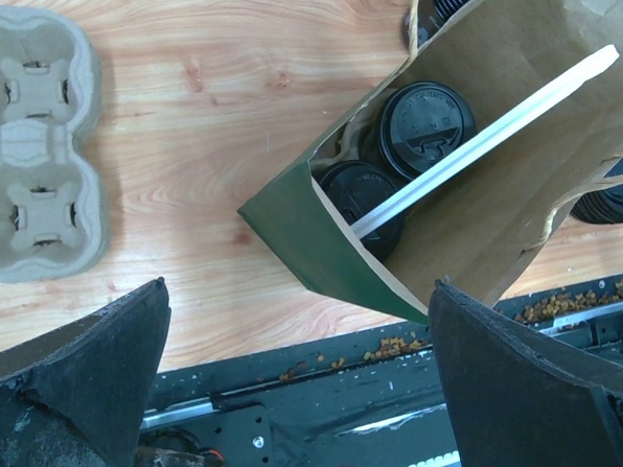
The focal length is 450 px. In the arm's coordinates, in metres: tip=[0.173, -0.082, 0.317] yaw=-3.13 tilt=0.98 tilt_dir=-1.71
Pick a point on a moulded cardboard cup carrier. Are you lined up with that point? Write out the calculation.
Moulded cardboard cup carrier: at (19, 57)
Where the gripper would land, going straight down: (229, 276)
Offset right in the image ≈ -0.184 m
Offset up in the image ≈ 0.183 m
Image right, in the arm's axes = (cos(yaw), sin(yaw)) = (cos(-3.13), sin(-3.13)) = (-1.000, -0.012)
Image up, in the arm's axes = (-sin(yaw), cos(yaw)) = (0.012, -1.000)
Move = offset right × image right + offset up × image up = -0.184 × (-1.000, -0.012) + 0.183 × (0.012, -1.000) = (0.186, -0.181) m
New position = tip + move = (0.173, -0.082) + (0.186, -0.181) = (0.359, -0.263) m
Distance to move = √(0.186² + (-0.181)²) = 0.260 m
Lined up (within 0.02 m)? 0.260 ≥ 0.02, so no
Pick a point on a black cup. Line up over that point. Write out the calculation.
Black cup: at (425, 123)
Where the gripper would land, going straight down: (229, 276)
Offset right in the image ≈ 0.152 m
Offset up in the image ≈ 0.129 m
Image right, in the arm's axes = (cos(yaw), sin(yaw)) = (cos(-3.13), sin(-3.13)) = (-1.000, -0.012)
Image up, in the arm's axes = (-sin(yaw), cos(yaw)) = (0.012, -1.000)
Move = offset right × image right + offset up × image up = 0.152 × (-1.000, -0.012) + 0.129 × (0.012, -1.000) = (-0.150, -0.131) m
New position = tip + move = (0.173, -0.082) + (-0.150, -0.131) = (0.023, -0.213) m
Distance to move = √((-0.150)² + (-0.131)²) = 0.199 m
Lined up to begin with (within 0.02 m)? 0.199 ≥ 0.02, so no
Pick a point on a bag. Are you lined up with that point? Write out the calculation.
Bag: at (530, 26)
Where the gripper would land, going straight down: (229, 276)
Offset right in the image ≈ 0.183 m
Offset up in the image ≈ 0.173 m
Image right, in the arm's axes = (cos(yaw), sin(yaw)) = (cos(-3.13), sin(-3.13)) = (-1.000, -0.012)
Image up, in the arm's axes = (-sin(yaw), cos(yaw)) = (0.012, -1.000)
Move = offset right × image right + offset up × image up = 0.183 × (-1.000, -0.012) + 0.173 × (0.012, -1.000) = (-0.181, -0.175) m
New position = tip + move = (0.173, -0.082) + (-0.181, -0.175) = (-0.008, -0.257) m
Distance to move = √((-0.181)² + (-0.175)²) = 0.252 m
Lined up (within 0.02 m)? 0.252 ≥ 0.02, so no
